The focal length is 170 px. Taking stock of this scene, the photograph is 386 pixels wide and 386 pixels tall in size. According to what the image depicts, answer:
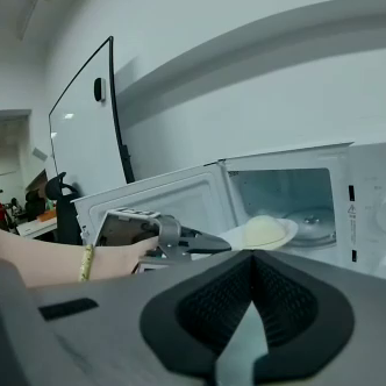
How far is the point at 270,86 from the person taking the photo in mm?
592

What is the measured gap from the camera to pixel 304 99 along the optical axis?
1.721ft

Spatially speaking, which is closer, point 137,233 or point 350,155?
point 350,155

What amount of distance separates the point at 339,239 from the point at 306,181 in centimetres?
34.4

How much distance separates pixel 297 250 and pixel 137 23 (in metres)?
1.274

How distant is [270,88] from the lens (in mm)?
596

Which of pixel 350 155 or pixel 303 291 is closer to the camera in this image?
pixel 303 291

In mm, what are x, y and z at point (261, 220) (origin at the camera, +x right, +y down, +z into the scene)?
(127, 56, 322)

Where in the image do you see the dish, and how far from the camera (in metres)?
[261, 233], 0.306 metres

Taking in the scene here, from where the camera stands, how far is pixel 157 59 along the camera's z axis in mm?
726

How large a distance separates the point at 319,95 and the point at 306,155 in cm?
52.0

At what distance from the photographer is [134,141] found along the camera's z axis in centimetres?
120.7

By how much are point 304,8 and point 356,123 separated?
0.483m

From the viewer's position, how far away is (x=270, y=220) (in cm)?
31.9

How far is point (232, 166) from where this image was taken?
0.420m

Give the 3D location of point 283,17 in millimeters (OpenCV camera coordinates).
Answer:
(277, -628, 379)

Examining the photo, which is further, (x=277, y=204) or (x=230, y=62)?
(x=230, y=62)

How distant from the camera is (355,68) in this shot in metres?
0.357
